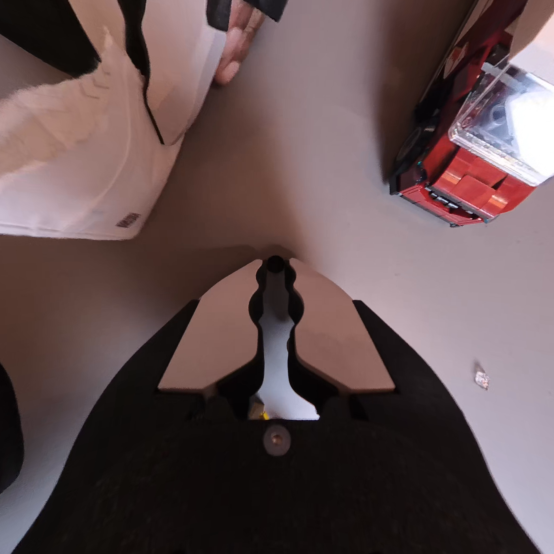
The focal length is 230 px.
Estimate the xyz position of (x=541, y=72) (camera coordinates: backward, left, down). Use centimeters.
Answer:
(-6.6, -7.6, -5.8)

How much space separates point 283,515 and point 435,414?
0.140 feet

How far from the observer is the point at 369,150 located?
13.9cm

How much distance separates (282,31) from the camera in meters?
0.130

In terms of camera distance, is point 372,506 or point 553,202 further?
point 553,202

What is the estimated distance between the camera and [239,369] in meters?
0.068

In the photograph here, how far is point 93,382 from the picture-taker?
0.161 metres

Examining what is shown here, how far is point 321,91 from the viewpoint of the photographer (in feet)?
0.440

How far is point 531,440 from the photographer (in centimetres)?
16.2

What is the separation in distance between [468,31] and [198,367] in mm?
185

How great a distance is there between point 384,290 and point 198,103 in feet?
0.473

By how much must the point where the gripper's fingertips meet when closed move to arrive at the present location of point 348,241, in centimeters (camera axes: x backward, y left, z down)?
(-0.2, -4.6, -1.4)

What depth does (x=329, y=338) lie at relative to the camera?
0.256 feet

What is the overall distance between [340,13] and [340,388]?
18.9 centimetres

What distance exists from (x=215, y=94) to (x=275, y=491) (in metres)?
0.176

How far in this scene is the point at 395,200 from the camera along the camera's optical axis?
0.142 m

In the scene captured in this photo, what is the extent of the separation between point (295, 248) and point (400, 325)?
85 mm

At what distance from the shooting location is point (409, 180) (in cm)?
11.8

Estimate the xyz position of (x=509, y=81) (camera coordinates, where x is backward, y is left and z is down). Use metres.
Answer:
(-0.086, -0.087, -0.073)

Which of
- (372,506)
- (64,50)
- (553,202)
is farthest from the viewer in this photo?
(553,202)

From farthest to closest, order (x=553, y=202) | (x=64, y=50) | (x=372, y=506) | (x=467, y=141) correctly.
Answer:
(x=553, y=202) > (x=64, y=50) > (x=467, y=141) > (x=372, y=506)

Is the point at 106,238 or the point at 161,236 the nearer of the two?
the point at 106,238

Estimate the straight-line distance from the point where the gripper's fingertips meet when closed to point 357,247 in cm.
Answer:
5.2

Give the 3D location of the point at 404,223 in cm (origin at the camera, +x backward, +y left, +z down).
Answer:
(-14.4, -7.9, -3.3)

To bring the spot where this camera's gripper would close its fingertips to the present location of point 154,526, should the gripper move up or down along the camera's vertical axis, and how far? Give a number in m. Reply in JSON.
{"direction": "down", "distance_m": 0.050}

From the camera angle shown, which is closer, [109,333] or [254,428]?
[254,428]

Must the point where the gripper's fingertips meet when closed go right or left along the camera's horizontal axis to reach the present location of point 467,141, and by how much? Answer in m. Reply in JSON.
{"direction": "right", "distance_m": 0.080}
